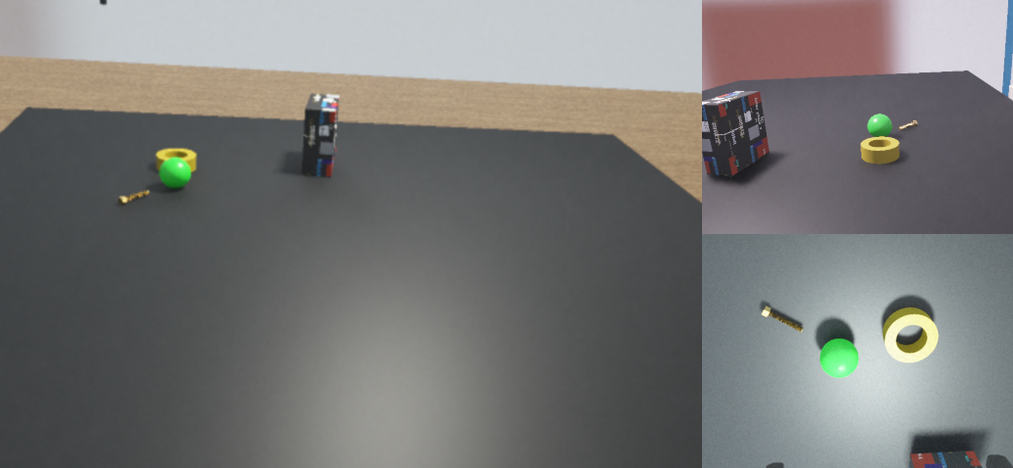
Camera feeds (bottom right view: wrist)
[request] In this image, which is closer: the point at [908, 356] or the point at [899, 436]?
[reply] point at [908, 356]
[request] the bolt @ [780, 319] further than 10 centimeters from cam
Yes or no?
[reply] Yes
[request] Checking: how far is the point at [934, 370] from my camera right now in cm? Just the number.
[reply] 37.4
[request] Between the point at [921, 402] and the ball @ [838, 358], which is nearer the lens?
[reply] ball @ [838, 358]
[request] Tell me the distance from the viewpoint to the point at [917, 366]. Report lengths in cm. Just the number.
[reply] 37.0
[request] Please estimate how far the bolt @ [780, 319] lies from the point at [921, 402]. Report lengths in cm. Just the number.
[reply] 19.2
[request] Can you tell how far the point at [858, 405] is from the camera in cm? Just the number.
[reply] 38.9
